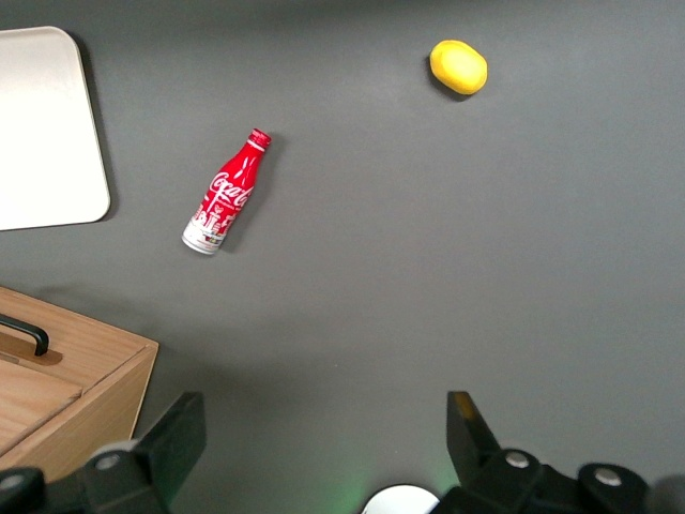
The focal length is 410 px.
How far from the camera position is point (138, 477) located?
9.3 centimetres

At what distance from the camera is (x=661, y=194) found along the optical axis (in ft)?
1.99

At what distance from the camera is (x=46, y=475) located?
17.52 inches

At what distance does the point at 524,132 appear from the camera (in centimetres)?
59.0

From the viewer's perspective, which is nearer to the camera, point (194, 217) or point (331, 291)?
point (194, 217)

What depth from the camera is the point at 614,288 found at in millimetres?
635

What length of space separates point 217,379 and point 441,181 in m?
0.47

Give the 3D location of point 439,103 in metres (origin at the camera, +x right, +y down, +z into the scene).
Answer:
(0.131, -0.219, 0.583)

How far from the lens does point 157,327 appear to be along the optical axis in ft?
2.15

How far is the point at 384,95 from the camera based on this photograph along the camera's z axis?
0.58 meters

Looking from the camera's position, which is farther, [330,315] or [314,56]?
[330,315]

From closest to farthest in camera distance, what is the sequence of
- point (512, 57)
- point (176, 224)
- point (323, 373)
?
point (512, 57) < point (176, 224) < point (323, 373)

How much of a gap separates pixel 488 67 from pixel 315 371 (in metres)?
0.52

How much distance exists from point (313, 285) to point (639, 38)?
1.893ft

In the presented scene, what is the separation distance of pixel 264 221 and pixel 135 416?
0.39 meters

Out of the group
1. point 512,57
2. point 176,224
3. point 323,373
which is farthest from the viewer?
point 323,373

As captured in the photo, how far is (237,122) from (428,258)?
345 mm

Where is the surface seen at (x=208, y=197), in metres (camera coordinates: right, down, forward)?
(-0.194, -0.084, 0.575)

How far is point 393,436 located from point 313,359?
19.2cm

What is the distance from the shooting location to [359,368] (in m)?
0.67

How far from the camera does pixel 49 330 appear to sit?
58.4 centimetres

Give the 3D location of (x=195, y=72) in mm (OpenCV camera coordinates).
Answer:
(-215, -262, 578)
